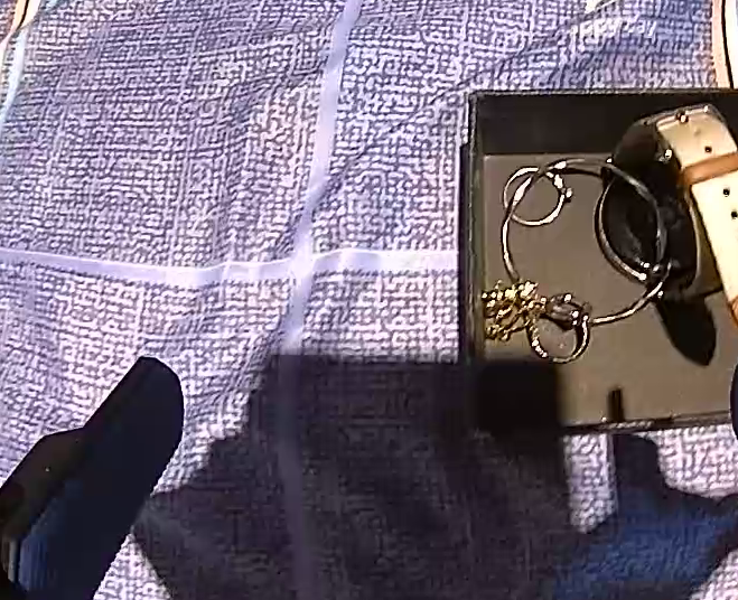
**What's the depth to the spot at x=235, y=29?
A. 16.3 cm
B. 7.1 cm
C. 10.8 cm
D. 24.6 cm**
D.

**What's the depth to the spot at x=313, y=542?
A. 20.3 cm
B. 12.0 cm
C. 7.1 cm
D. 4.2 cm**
A.

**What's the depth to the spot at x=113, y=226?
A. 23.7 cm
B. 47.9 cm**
A.

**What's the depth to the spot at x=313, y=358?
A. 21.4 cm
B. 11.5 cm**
A.

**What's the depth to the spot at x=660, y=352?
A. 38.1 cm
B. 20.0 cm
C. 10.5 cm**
B.

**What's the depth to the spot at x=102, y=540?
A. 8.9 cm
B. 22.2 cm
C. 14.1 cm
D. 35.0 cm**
A.

